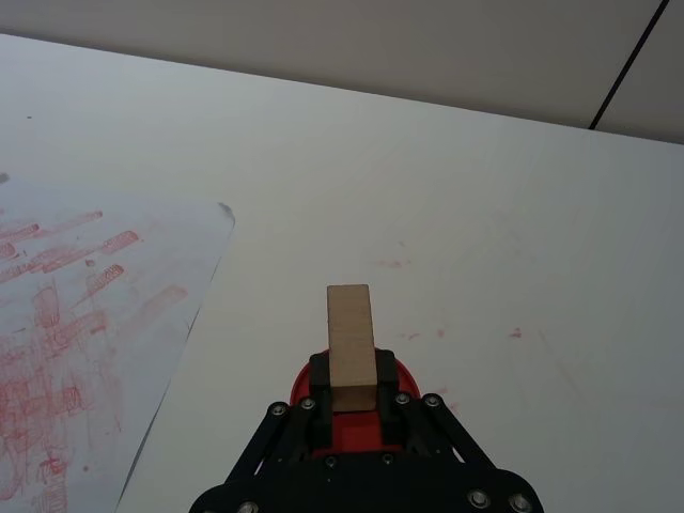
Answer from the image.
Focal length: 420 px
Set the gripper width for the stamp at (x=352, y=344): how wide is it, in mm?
roughly 17mm

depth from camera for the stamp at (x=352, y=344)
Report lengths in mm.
roughly 162mm

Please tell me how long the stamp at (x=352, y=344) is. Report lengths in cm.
roughly 4.8cm

